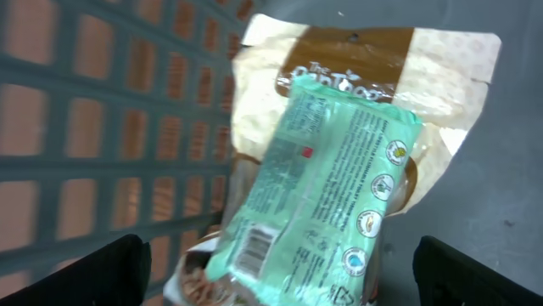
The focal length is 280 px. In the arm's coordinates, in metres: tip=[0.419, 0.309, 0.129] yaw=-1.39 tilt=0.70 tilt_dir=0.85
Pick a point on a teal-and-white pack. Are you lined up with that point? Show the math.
Teal-and-white pack: pixel (294, 249)
Where the gripper would land if lowered straight down: (316, 227)
Error right in the picture ≈ -0.010 m
Error up in the picture ≈ -0.011 m
Picture right, in the arm's axes = (cos(yaw), sin(yaw)) = (cos(-1.39), sin(-1.39)) = (0.180, -0.984)
Picture up, in the arm's axes = (-sin(yaw), cos(yaw)) = (0.984, 0.180)
Move = error right * picture right + error up * picture up = -0.010 * (0.180, -0.984) + (-0.011) * (0.984, 0.180) = (-0.013, 0.008) m
Goal = tip + move = (0.419, 0.309) + (-0.013, 0.008) = (0.406, 0.317) m
Length of the move = sqrt((-0.013)^2 + 0.008^2) = 0.015 m
Lined up (within 0.02 m)? 0.015 < 0.02, so yes
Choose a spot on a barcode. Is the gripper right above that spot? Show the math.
Barcode: pixel (260, 234)
Where the gripper would land if lowered straight down: (316, 227)
Error right in the picture ≈ -0.028 m
Error up in the picture ≈ -0.005 m
Picture right, in the arm's axes = (cos(yaw), sin(yaw)) = (cos(-1.39), sin(-1.39)) = (0.180, -0.984)
Picture up, in the arm's axes = (-sin(yaw), cos(yaw)) = (0.984, 0.180)
Move = error right * picture right + error up * picture up = -0.028 * (0.180, -0.984) + (-0.005) * (0.984, 0.180) = (-0.010, 0.027) m
Goal = tip + move = (0.419, 0.309) + (-0.010, 0.027) = (0.409, 0.336) m
Length of the move = sqrt((-0.010)^2 + 0.027^2) = 0.029 m
Lined up (within 0.02 m)? 0.029 >= 0.02, so no
